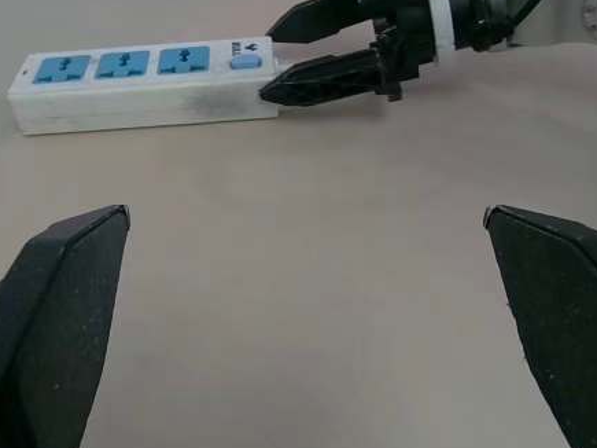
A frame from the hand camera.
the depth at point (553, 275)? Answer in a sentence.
The estimated depth of point (553, 275) from the camera is 8.5 centimetres.
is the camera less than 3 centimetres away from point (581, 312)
no
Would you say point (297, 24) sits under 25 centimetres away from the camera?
no
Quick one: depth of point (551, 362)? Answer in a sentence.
The camera sees point (551, 362) at a depth of 8.6 centimetres.
